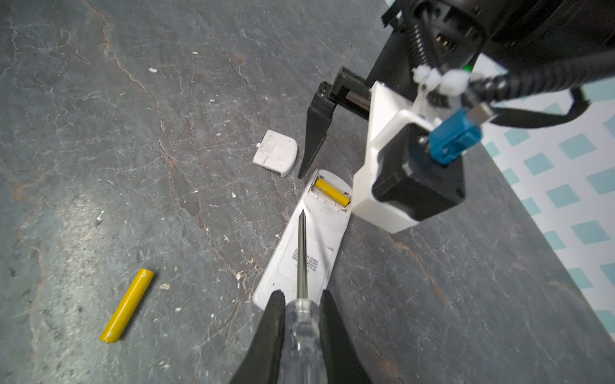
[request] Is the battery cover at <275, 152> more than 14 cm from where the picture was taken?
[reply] Yes
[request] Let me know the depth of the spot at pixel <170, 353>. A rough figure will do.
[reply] About 15 cm
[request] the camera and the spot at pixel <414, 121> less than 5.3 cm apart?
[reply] No
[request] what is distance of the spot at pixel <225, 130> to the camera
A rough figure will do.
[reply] About 25 cm
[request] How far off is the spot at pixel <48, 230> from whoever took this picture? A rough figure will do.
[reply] About 16 cm
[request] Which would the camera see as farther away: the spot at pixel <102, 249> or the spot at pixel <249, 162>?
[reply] The spot at pixel <249, 162>
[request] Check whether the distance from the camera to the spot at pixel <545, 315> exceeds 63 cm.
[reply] No
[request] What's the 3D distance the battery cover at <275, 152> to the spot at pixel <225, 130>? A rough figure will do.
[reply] About 6 cm
